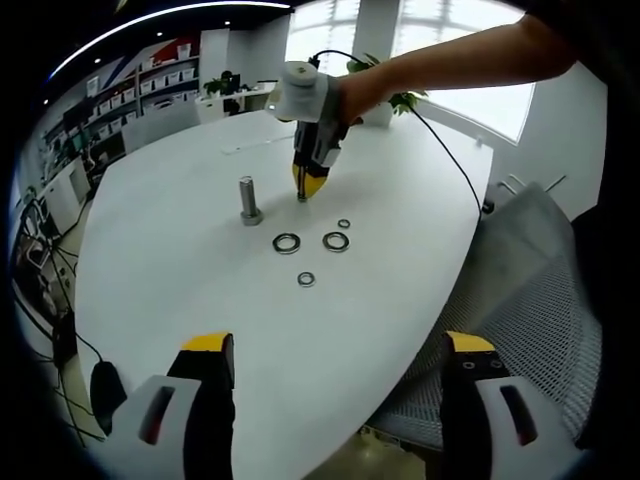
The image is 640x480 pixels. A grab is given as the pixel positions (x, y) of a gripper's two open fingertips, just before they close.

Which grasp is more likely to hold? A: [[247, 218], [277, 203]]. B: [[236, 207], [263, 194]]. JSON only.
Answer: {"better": "B", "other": "misses"}

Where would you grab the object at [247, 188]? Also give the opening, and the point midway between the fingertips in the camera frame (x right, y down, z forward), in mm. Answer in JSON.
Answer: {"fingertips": [[234, 197], [262, 202]], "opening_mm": 44, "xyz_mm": [-109, -60, 262]}

